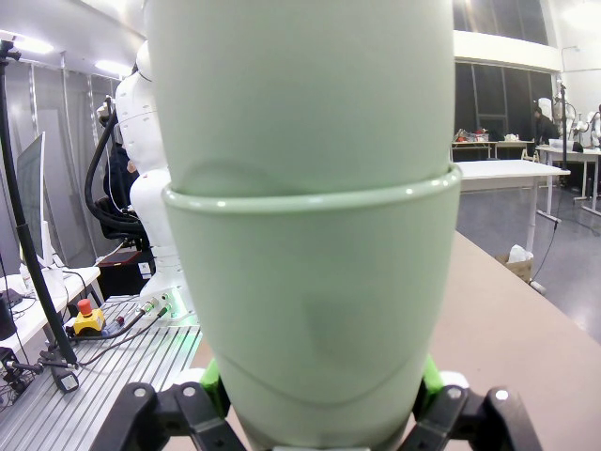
Query: Taking the spot at pixel (110, 51) as the reference, how far behind it is the spot at pixel (542, 47) in depth? (in m)
Result: That's about 1.23 m.
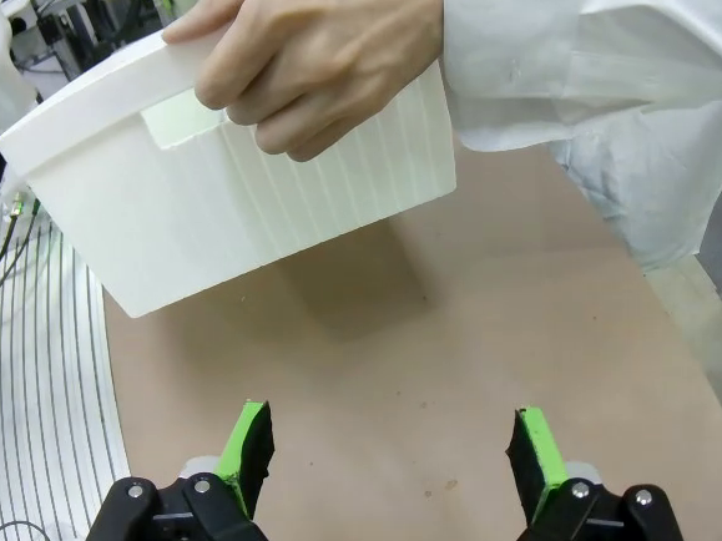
Query: Taking the spot at pixel (490, 132) as the reference, how far behind it is the spot at pixel (495, 289) in depth? (in m)
Result: That's about 0.22 m.
